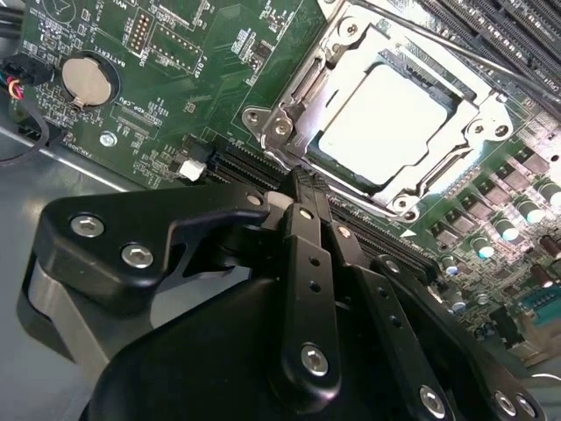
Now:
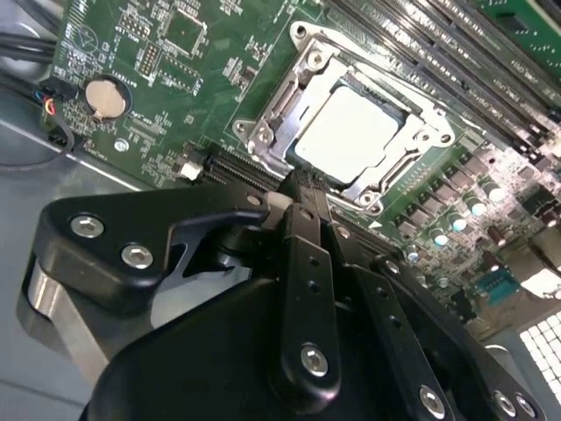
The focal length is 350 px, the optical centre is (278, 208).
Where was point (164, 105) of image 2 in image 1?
[159, 90]
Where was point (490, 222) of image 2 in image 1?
[544, 230]
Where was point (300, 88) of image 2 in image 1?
[327, 67]
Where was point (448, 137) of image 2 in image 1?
[505, 129]
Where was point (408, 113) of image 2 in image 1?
[460, 99]
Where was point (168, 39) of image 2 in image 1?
[164, 6]
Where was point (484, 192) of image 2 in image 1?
[541, 196]
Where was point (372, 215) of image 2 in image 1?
[405, 222]
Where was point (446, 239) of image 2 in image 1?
[492, 251]
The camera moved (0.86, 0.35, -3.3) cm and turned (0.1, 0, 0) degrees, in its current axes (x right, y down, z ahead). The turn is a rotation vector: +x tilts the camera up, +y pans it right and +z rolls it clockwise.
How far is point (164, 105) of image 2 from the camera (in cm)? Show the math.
Match in image 1: (159, 90)
Lens distortion: small
Corrected for the turn = (159, 90) rotated by (-0.1, 0, 0) degrees = (159, 91)
Disparity in y = 91 - 105 = -14 px
Pixels from centre = 91 - 208 = -117 px
Depth = (focal length × move down - pixels from centre × move ahead) / disparity = (350 × 0.35 - (-117) × (-3.3)) / (-14) = (122.5 - 386.1) / (-14) = -263.6 / (-14) = 18.8 cm
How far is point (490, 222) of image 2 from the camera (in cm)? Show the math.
Match in image 1: (544, 230)
Lens distortion: small
Corrected for the turn = (544, 230) rotated by (-0.1, 0, 0) degrees = (544, 231)
Disparity in x = 544 - 490 = 54 px
Pixels from centre = 544 - 278 = 266 px
Depth = (focal length × move right - pixels from centre × move ahead) / disparity = (350 × 0.86 - 266 × (-3.3)) / 54 = (301 - (-877.8)) / 54 = 1178.8 / 54 = 21.8 cm
